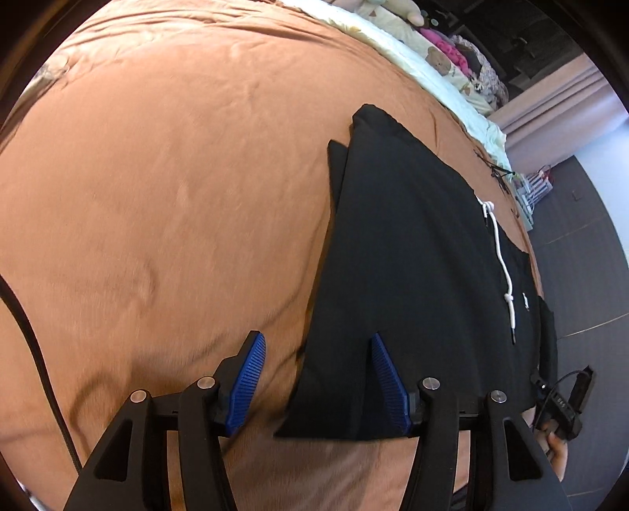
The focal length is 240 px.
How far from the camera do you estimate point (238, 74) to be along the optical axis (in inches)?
7.25

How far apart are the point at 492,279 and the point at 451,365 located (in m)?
0.142

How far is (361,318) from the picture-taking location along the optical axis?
5.58 inches

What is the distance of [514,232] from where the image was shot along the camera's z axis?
1.836 ft

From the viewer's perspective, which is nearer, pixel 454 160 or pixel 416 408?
pixel 416 408

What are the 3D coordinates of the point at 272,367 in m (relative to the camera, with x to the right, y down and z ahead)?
(-0.022, 0.050, 0.117)

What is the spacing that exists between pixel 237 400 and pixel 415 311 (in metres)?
0.134

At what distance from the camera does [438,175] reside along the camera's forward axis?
24.7cm

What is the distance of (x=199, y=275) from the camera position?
0.113 metres

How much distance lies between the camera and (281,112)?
19.1 cm

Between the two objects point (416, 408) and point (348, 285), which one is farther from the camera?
point (348, 285)

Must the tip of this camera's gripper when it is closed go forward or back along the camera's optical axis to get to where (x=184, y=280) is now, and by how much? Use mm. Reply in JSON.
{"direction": "back", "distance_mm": 22}

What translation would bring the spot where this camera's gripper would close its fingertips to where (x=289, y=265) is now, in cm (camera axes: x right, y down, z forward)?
(-1.5, -3.8, 1.1)

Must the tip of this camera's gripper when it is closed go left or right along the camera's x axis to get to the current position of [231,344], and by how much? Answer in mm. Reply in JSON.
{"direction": "left", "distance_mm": 41}

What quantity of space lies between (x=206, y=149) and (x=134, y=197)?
2.36 inches

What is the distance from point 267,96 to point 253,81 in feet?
0.106

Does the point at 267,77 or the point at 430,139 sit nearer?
the point at 267,77

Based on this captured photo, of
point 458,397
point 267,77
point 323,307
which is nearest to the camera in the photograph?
point 458,397

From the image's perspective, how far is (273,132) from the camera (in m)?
0.174

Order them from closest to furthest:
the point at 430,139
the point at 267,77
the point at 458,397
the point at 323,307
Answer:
the point at 458,397
the point at 323,307
the point at 267,77
the point at 430,139

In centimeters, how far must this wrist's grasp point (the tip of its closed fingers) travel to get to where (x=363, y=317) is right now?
3.3

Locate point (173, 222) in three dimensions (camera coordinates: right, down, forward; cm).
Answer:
(-7.7, -2.6, 11.4)

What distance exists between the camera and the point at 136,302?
92 millimetres

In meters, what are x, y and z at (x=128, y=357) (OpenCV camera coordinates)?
(-0.085, 0.040, 0.081)

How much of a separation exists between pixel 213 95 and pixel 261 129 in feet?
0.197

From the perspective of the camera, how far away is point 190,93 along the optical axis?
0.145m

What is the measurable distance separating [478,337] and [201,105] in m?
0.316
